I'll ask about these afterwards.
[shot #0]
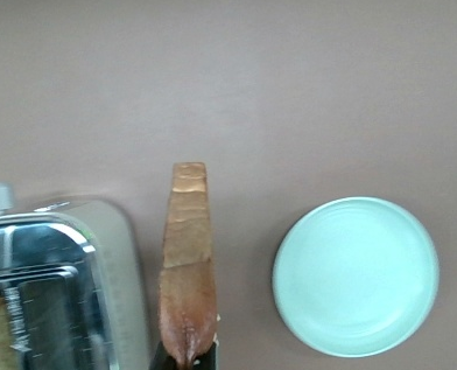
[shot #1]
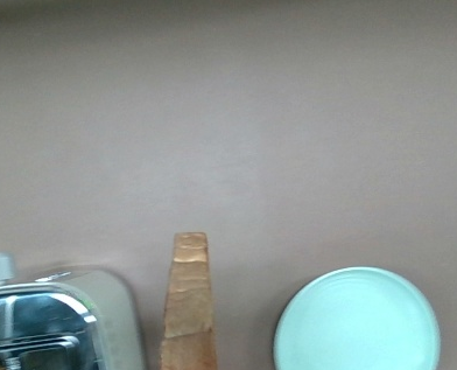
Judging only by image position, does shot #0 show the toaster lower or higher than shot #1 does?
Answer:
higher
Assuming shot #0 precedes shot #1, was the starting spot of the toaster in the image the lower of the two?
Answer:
no
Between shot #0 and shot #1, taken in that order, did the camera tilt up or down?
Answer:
up
